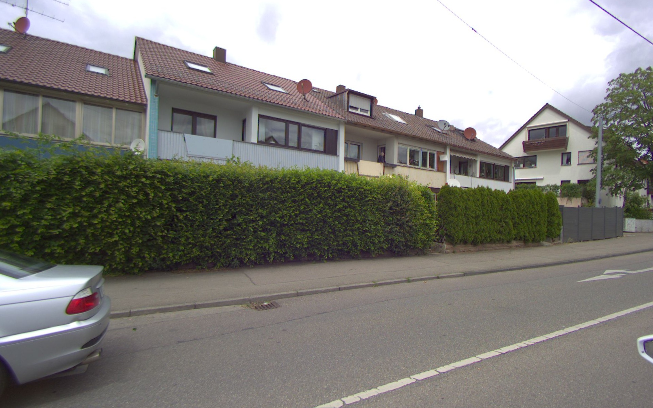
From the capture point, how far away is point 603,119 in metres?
29.2

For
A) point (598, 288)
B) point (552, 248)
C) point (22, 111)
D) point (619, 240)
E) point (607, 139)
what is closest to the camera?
point (598, 288)

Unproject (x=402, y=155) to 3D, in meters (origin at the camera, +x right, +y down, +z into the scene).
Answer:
(5.63, -3.73, 25.63)

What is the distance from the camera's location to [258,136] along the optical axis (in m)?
16.1

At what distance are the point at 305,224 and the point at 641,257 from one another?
12411mm

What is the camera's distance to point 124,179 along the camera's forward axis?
305 inches

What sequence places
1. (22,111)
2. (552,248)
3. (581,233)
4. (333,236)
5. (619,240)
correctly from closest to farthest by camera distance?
(333,236)
(22,111)
(552,248)
(619,240)
(581,233)

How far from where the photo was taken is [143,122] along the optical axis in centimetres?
1366

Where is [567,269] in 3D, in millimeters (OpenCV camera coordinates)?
(6788, 1732, 9521)

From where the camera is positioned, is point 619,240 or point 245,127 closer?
point 245,127

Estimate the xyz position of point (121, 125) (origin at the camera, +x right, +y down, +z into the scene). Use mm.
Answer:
(-8533, -3188, 13788)

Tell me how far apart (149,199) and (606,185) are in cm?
3918

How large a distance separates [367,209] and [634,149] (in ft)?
110

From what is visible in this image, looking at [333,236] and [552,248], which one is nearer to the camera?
[333,236]

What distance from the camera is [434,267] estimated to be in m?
9.25

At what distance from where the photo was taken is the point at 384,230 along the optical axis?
11.1m

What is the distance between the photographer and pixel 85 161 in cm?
745

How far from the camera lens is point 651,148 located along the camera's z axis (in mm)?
26925

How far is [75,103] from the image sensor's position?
12.8 metres

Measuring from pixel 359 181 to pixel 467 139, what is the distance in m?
19.6

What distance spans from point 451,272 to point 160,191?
775 cm

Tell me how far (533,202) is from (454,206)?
17.7 ft

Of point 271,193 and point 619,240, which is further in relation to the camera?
point 619,240
